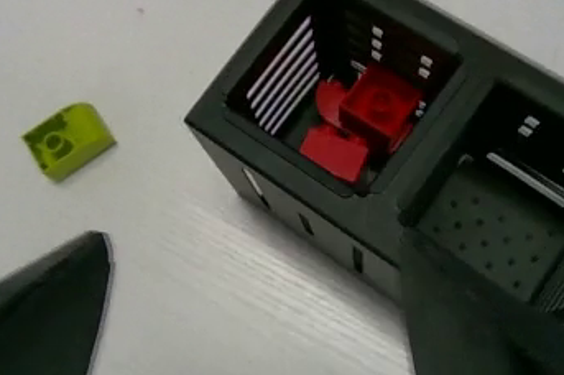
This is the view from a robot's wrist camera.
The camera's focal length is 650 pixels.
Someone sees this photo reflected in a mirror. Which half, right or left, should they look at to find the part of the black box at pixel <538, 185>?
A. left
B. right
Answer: A
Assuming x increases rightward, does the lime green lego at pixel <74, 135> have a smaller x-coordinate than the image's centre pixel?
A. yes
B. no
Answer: A
